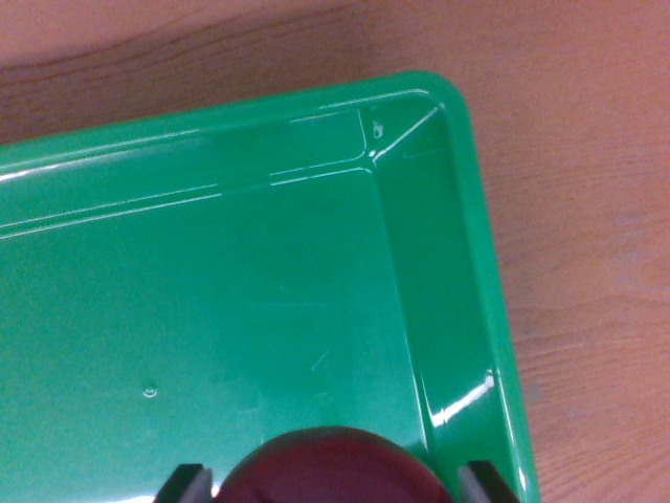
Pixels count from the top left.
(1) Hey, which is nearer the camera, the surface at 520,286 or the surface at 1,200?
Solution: surface at 1,200
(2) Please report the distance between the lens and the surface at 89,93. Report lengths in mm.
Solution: 401
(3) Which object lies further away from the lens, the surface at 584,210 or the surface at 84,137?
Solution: surface at 584,210
